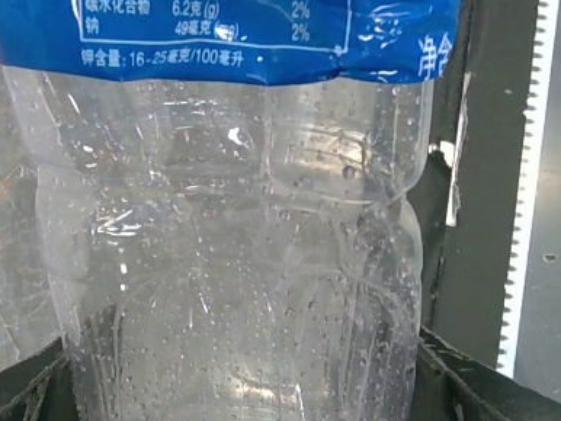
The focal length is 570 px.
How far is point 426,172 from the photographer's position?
46.8cm

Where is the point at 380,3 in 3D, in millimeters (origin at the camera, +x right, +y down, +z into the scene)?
(12, -25, 72)

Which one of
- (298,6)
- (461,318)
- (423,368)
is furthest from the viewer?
(461,318)

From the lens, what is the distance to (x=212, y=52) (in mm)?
75

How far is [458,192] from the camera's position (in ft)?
1.523

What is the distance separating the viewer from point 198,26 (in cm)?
7.2

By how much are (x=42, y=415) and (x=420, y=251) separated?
40.3cm

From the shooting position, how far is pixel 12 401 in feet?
0.258

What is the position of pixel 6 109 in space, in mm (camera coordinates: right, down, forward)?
(-232, -86, 477)

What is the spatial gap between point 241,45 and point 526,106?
0.454 meters

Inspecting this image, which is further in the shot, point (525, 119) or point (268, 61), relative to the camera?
point (525, 119)

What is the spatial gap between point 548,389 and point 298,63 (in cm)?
45.8

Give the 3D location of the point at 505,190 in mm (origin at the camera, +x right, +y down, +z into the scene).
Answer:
(179, -15, 464)

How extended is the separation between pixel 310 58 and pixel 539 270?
1.445ft

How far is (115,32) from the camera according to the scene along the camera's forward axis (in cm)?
7.3

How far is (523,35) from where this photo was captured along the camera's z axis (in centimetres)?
48.0

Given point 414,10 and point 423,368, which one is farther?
point 423,368

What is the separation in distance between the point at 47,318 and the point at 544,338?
0.402 metres

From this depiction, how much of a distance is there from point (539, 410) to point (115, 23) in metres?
0.080

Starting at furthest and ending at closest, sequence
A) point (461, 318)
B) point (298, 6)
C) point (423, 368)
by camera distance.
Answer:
point (461, 318) → point (423, 368) → point (298, 6)

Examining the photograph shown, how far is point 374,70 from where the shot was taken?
0.075 metres

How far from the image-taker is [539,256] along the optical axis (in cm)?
46.0

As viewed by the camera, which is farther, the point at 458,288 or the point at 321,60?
the point at 458,288
